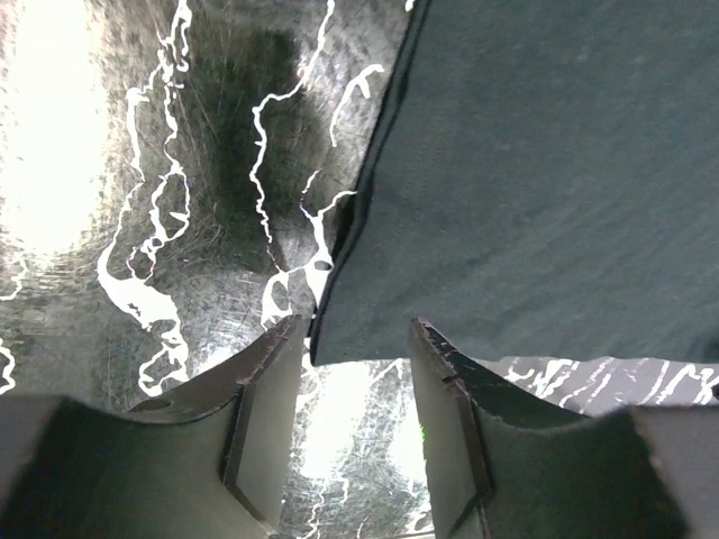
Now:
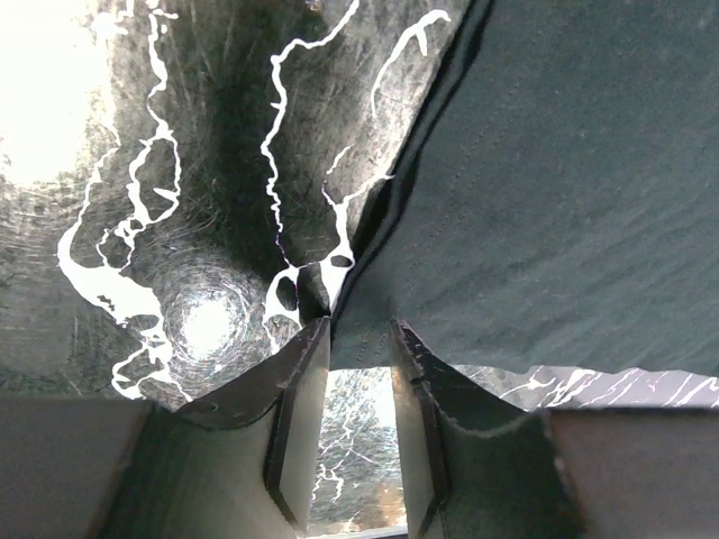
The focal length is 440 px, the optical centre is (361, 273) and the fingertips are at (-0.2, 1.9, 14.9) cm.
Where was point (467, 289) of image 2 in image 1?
[432, 283]
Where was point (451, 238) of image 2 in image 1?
[409, 238]
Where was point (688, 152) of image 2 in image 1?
[600, 156]
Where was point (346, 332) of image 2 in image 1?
[331, 328]
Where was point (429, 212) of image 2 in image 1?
[388, 217]
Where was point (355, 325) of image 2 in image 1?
[338, 321]
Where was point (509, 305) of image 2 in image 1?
[473, 298]
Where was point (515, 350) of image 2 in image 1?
[484, 339]
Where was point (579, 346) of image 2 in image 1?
[547, 336]
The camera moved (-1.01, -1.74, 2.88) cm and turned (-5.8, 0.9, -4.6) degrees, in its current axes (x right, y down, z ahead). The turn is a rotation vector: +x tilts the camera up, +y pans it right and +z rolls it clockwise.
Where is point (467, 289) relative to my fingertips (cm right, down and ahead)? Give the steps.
Match in image 1: (432, 283)
Lens distortion: small
Without the rotation = (432, 283) rotated by (5.8, -0.9, 4.6) degrees = (426, 244)
Shift in y = 244 − 289 = -45 px
Pixels from centre = 244 − 273 = -29 px
Depth = (focal length × move down − pixels from centre × move ahead) / shift = (440 × (-1.74) − (-29) × 2.88) / (-45) = (-765.6 − (-83.52)) / (-45) = -682.08 / (-45) = 15.2 cm
Right of the camera = (x − centre x) × depth / focal length = (467 − 361) × 15.2 / 440 = 3.7 cm
Down from the camera = (y − centre y) × depth / focal length = (289 − 273) × 15.2 / 440 = 0.6 cm
Offset = (right, down, depth) − fingertips = (3.7, 0.6, 15.2) − (-0.2, 1.9, 14.9) = (3.9, -1.3, 0.3) cm
Is that point where the fingertips would close? maybe
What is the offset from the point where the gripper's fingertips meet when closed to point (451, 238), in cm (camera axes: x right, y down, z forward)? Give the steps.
Match in image 1: (409, 238)
Lens distortion: small
Without the rotation = (409, 238) rotated by (5.8, -0.9, 4.6) degrees = (407, 197)
Shift in x = 407 − 451 = -44 px
Pixels from centre = 407 − 361 = 46 px
Depth = (focal length × move right − pixels from centre × move ahead) / shift = (440 × (-1.01) − 46 × 2.88) / (-44) = (-444.4 − 132.48) / (-44) = -576.88 / (-44) = 13.1 cm
Right of the camera = (x − centre x) × depth / focal length = (451 − 361) × 13.1 / 440 = 2.7 cm
Down from the camera = (y − centre y) × depth / focal length = (238 − 273) × 13.1 / 440 = -1.0 cm
Offset = (right, down, depth) − fingertips = (2.7, -1.0, 13.1) − (-0.2, 1.9, 14.9) = (2.9, -2.9, -1.8) cm
Is that point where the fingertips would close? no
